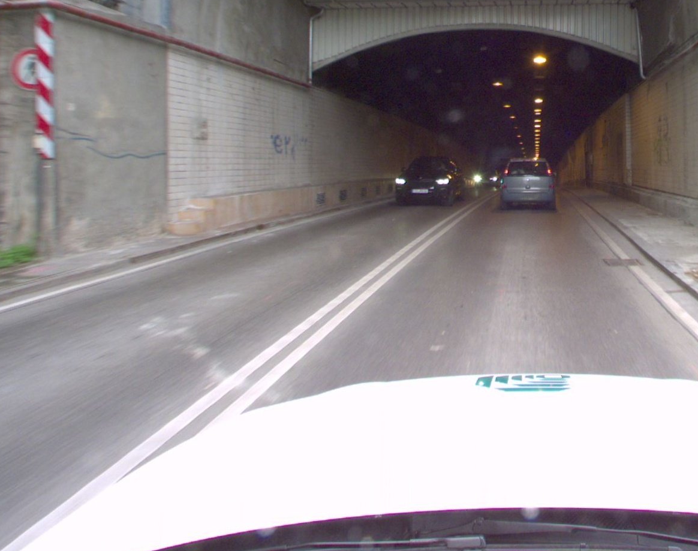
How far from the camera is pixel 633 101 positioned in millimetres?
16991

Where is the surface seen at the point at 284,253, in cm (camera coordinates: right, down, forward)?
(-95, -39, 1013)

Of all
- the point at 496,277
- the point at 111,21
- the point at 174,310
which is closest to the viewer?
the point at 174,310

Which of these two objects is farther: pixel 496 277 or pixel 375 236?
pixel 375 236

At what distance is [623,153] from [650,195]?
5362 mm

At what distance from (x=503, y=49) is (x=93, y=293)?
50.2ft

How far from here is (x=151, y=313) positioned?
6.67m

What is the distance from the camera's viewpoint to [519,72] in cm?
2295

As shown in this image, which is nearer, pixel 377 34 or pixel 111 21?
pixel 111 21

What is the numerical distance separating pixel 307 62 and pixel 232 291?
37.9ft

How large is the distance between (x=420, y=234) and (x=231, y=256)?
3.62 meters

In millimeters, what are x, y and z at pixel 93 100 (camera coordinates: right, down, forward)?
(-3773, -2712, 9988)

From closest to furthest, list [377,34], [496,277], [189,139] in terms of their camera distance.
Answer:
[496,277] → [189,139] → [377,34]

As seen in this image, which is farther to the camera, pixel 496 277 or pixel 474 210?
pixel 474 210

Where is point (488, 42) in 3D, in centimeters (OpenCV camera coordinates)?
(429, -725, 1745)

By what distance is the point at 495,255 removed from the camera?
29.3 ft

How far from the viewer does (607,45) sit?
47.7ft

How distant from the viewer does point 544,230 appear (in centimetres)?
1156

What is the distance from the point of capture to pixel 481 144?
2268 inches

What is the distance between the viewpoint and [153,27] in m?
11.0

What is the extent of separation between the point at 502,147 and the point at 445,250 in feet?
203

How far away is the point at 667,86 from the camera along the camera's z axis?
12.3 m

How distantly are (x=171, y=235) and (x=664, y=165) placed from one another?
11.1 metres
